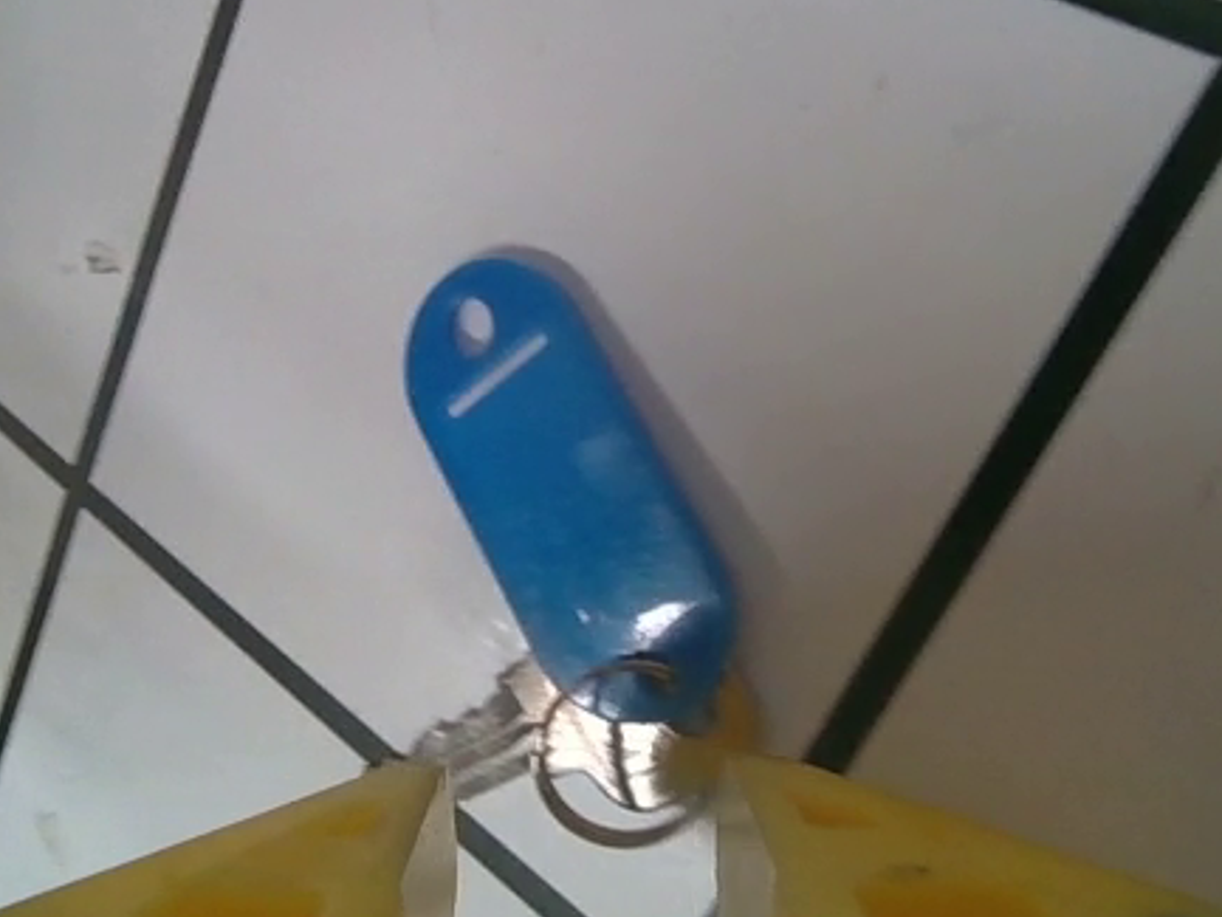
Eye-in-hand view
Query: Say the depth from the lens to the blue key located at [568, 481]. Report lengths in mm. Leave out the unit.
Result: 108
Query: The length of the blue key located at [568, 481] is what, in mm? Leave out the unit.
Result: 51
